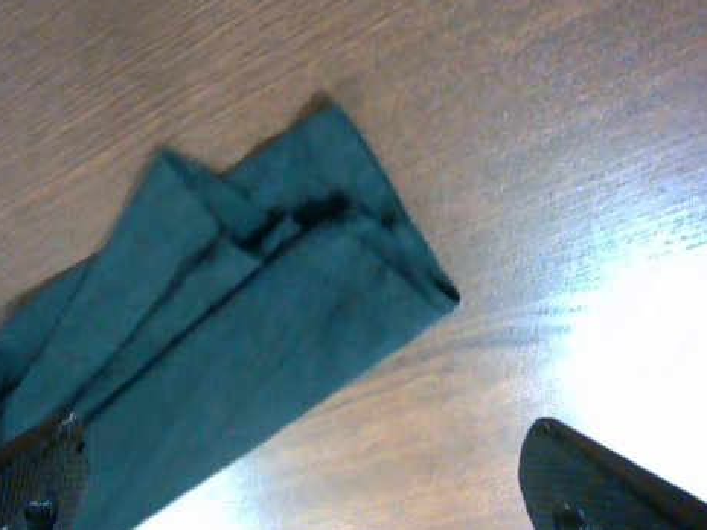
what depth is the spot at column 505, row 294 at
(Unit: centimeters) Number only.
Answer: 25.3
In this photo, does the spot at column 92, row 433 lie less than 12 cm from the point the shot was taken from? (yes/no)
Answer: No
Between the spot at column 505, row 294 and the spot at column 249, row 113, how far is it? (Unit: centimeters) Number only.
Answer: 15.3
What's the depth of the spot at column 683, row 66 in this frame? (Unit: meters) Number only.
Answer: 0.216
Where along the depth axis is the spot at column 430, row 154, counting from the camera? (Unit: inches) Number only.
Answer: 9.2
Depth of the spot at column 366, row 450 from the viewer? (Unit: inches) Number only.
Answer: 11.4
